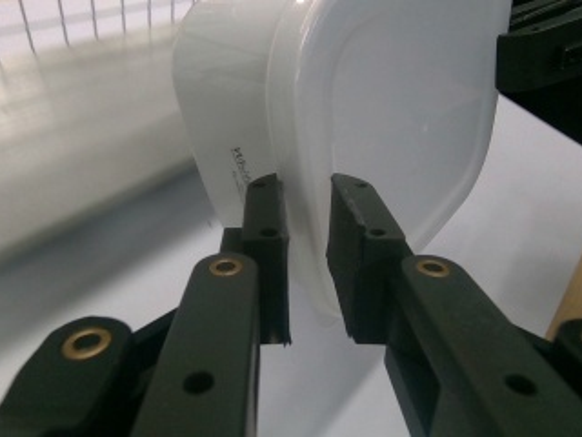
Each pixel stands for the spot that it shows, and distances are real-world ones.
distance from the point at (80, 235) to the point at (282, 201) is roughly 16.9 centimetres
The distance of the point at (191, 170) from the point at (284, 70) is about 18.0 centimetres.
Measured from the camera, the point at (282, 201) is 10.0 centimetres away.
Relative to the camera, the point at (148, 28) sits at a depth of 34.7 centimetres.
The camera's distance to the point at (311, 343) comes out to 21.8 centimetres.
Of the point at (191, 170) and the point at (333, 22), nearest the camera position is the point at (333, 22).
Along the camera's viewing axis, the point at (80, 235) is 22.0 centimetres out.
The depth of the point at (284, 70) is 10.7 centimetres.
